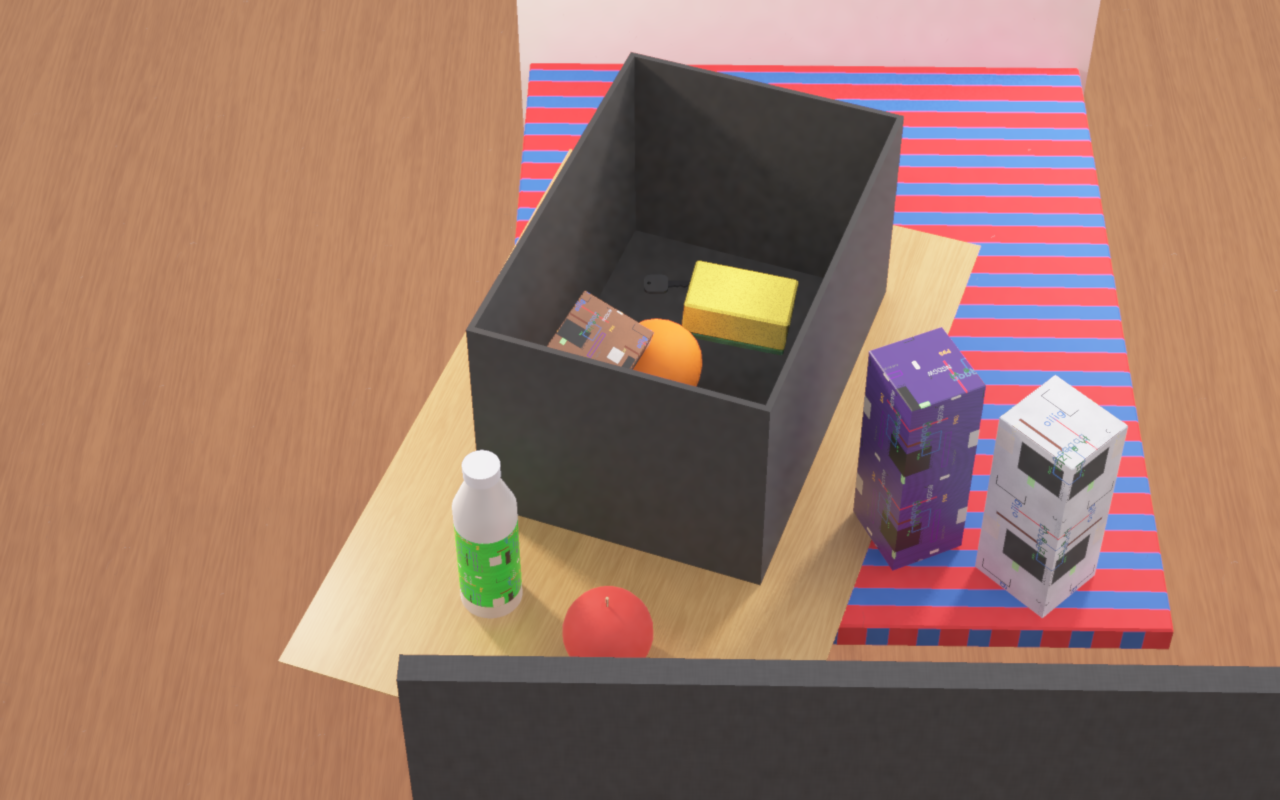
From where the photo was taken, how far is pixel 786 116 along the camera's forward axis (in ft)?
6.885

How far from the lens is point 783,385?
6.033ft

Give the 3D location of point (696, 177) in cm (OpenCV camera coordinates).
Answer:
(5.4, -21.1, 219.3)

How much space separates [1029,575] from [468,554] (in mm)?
468

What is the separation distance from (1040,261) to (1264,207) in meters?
1.256

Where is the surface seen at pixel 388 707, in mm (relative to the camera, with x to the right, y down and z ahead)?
(-303, 370, 2785)

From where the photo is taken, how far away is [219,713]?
2.781 meters

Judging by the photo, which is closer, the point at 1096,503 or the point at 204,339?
the point at 1096,503

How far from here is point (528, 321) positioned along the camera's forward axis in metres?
2.015

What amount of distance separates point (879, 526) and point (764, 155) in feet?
1.252

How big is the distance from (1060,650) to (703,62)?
89.1 centimetres

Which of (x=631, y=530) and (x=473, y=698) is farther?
(x=631, y=530)

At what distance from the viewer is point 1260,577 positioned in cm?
291.5

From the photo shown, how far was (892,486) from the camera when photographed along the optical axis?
1925mm

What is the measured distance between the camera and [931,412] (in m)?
1.849

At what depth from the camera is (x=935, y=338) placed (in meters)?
1.890

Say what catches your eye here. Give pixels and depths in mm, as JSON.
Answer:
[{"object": "bottle", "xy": [487, 539], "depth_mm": 1877}]

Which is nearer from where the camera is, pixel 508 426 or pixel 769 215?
pixel 508 426
